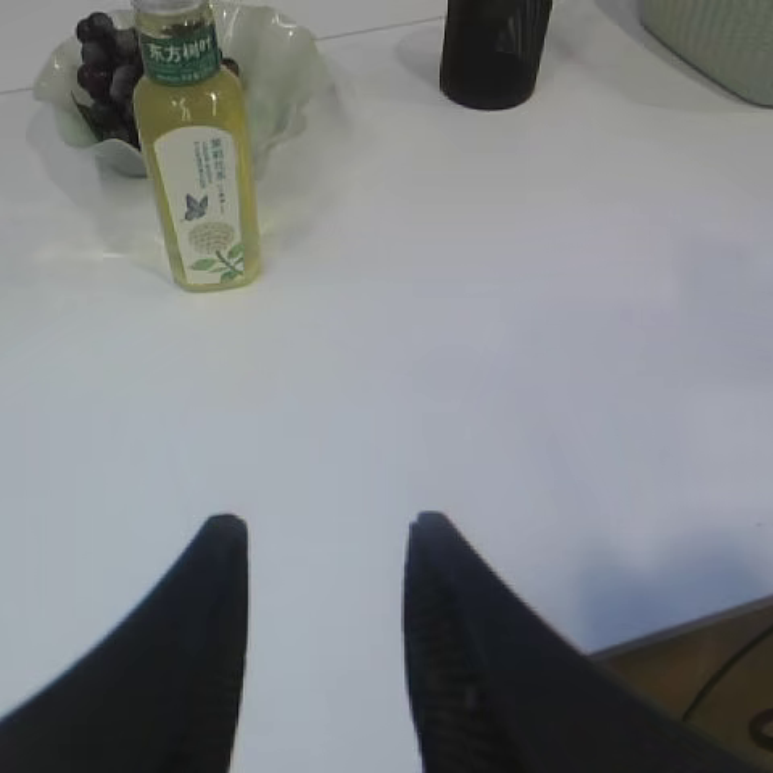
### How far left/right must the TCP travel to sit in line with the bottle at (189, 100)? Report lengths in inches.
left: 2.7

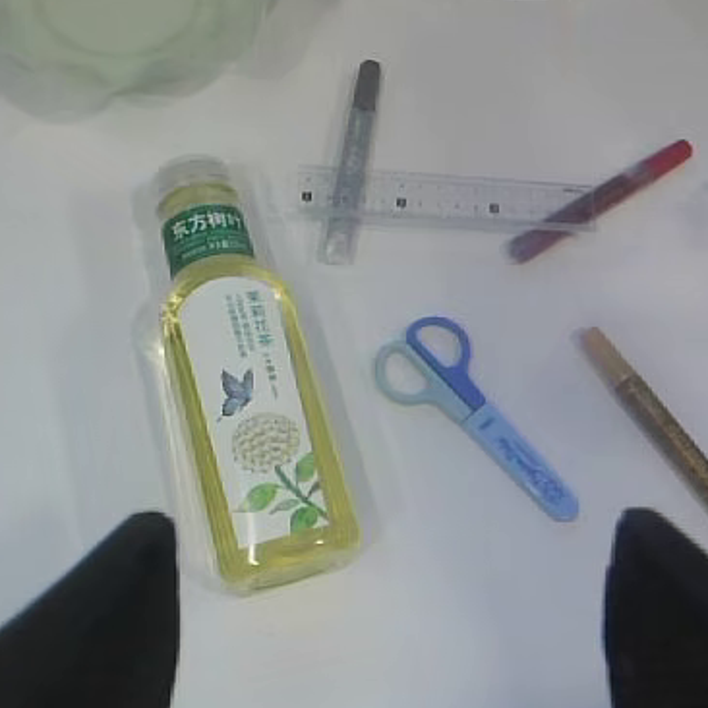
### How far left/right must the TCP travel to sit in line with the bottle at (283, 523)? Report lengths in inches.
left: 1.6

